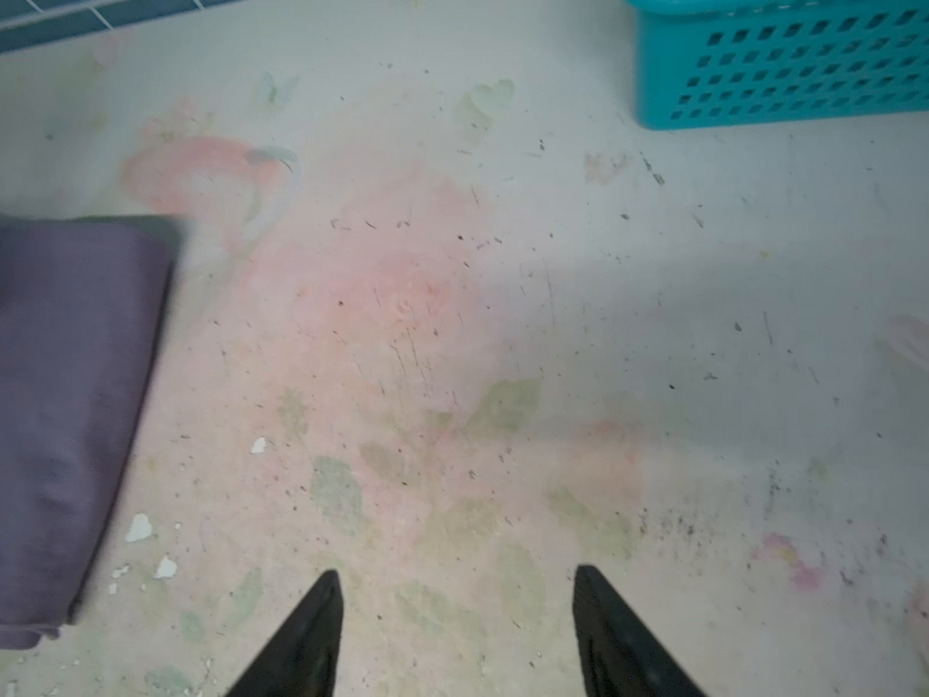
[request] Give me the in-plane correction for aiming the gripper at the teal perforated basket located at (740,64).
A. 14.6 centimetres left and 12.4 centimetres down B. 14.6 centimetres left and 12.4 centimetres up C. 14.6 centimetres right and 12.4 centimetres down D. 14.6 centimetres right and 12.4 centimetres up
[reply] D.
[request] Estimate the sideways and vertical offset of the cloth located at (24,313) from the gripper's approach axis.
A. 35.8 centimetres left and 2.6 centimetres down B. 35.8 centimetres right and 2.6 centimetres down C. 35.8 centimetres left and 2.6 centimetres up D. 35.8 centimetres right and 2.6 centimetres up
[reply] A.
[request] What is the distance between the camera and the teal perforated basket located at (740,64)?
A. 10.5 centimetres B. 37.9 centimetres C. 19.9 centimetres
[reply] C.
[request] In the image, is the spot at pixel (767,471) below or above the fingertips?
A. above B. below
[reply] A.
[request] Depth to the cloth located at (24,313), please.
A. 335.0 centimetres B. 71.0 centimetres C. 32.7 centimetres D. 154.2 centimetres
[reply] C.
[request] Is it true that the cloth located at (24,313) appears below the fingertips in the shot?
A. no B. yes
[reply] A.
